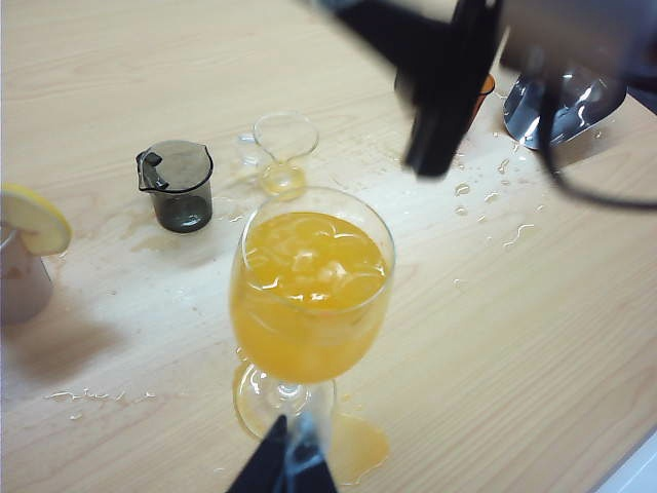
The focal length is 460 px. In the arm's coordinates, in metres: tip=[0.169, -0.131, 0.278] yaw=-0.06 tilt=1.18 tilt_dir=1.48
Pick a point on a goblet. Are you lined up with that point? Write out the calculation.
Goblet: at (310, 293)
Where the gripper would land if lowered straight down: below the picture
Offset right in the picture ≈ 0.003 m
Offset up in the picture ≈ 0.080 m
Picture right, in the arm's axes = (cos(yaw), sin(yaw)) = (cos(-0.06), sin(-0.06)) = (0.998, -0.060)
Picture up, in the arm's axes = (-sin(yaw), cos(yaw)) = (0.060, 0.998)
Move = offset right × picture right + offset up × picture up = 0.003 × (0.998, -0.060) + 0.080 × (0.060, 0.998) = (0.008, 0.080) m
New position = tip + move = (0.169, -0.131) + (0.008, 0.080) = (0.177, -0.051) m
Distance to move = √(0.008² + 0.080²) = 0.080 m
Lined up (within 0.02 m)? 0.080 ≥ 0.02, so no
